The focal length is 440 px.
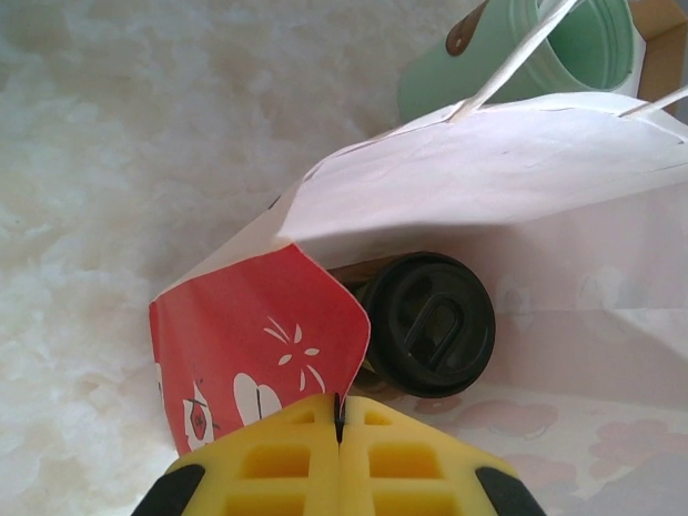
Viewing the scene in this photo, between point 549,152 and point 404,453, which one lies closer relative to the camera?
point 404,453

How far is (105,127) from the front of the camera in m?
0.302

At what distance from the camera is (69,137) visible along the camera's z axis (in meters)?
0.291

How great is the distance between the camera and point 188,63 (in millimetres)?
331

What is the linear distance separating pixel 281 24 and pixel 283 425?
1.222ft

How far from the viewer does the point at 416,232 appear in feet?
0.793

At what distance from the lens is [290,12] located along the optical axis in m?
0.373

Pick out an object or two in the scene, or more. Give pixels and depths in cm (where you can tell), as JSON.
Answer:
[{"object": "mint-green cup", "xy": [444, 78], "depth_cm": 36.0}, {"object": "paper bag", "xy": [488, 168]}, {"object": "takeout coffee", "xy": [427, 323], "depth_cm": 25.4}]

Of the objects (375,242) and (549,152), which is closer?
(549,152)

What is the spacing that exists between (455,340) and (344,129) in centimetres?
22.0

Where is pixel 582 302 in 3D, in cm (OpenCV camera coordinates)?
(12.6, 2.3, 23.1)

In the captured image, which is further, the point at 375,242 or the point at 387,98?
the point at 387,98

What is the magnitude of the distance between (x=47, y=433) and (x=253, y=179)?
0.223 meters

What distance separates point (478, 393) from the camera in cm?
26.9

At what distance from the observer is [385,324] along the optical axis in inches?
9.69

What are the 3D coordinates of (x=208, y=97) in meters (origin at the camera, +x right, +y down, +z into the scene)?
(-0.105, -0.125, 0.336)

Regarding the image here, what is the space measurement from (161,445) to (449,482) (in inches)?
11.69

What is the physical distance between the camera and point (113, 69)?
30.7cm
